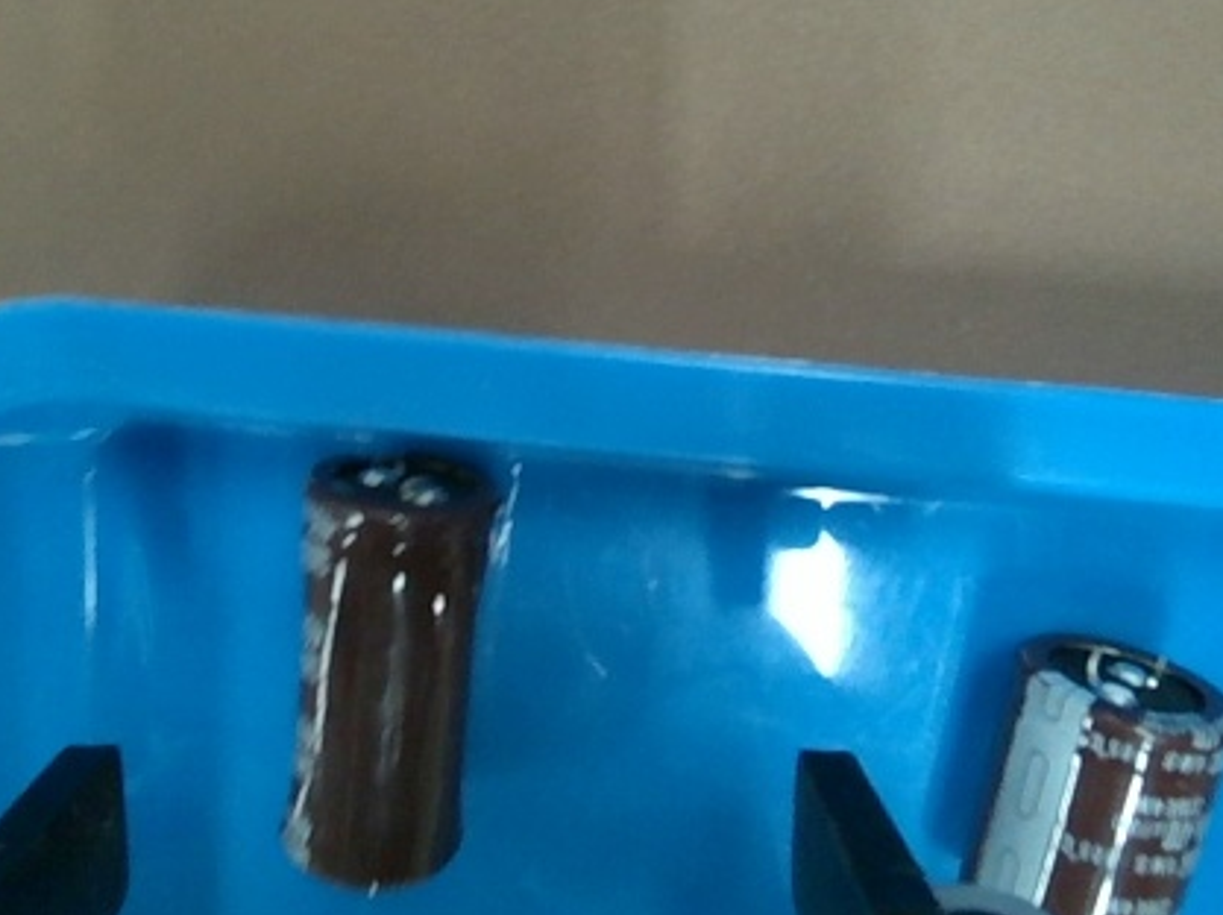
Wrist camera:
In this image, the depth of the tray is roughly 15 centimetres.
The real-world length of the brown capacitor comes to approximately 7 centimetres.
